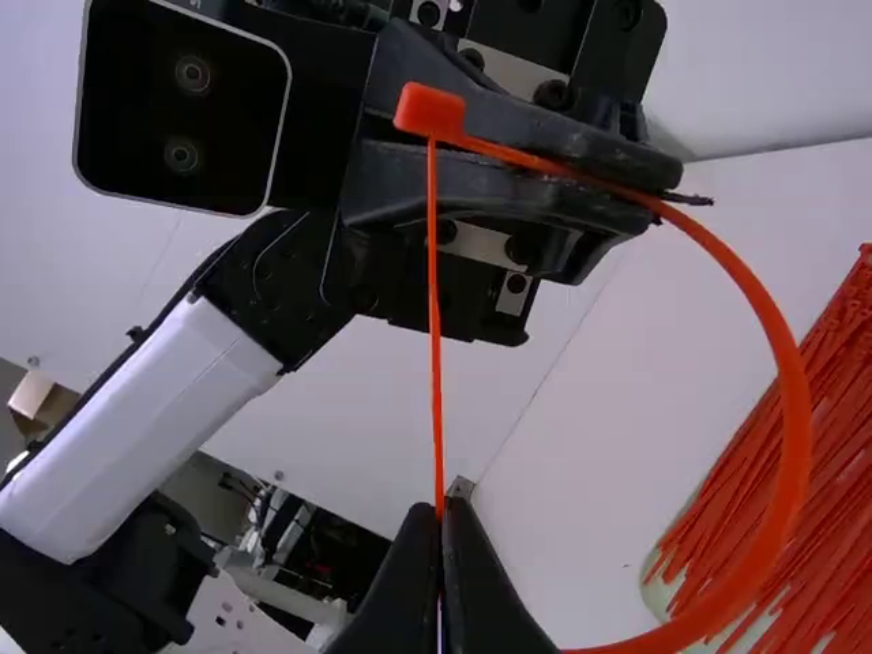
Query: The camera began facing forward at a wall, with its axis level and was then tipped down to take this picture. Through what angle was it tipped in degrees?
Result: 14
